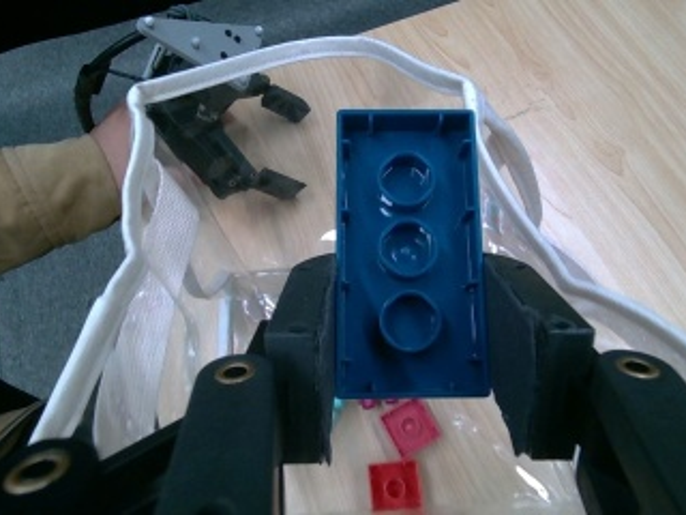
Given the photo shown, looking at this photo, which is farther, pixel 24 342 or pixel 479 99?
pixel 24 342

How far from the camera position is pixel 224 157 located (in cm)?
35.6

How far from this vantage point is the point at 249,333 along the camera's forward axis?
360mm

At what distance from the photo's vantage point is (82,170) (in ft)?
1.226

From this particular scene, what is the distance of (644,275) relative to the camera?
34.4cm

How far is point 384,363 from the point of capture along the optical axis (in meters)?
0.101

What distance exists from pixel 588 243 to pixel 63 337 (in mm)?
1113

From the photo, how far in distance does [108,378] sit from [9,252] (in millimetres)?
229

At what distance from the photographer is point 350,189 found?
0.381 feet

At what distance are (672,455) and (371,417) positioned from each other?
0.950 feet

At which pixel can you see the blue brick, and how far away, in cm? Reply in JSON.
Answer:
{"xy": [410, 267], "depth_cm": 10.7}

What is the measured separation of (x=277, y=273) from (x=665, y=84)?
0.394 metres

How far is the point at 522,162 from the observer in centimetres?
22.4

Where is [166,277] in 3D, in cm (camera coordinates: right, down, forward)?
(-8.9, 1.0, 24.0)

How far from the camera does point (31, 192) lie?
361 millimetres

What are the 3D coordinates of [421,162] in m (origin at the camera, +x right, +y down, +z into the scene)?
(0.019, -0.023, 0.111)

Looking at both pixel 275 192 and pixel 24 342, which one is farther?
pixel 24 342

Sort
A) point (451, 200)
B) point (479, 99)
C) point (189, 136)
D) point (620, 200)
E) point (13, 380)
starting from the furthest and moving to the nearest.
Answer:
point (13, 380)
point (620, 200)
point (189, 136)
point (479, 99)
point (451, 200)
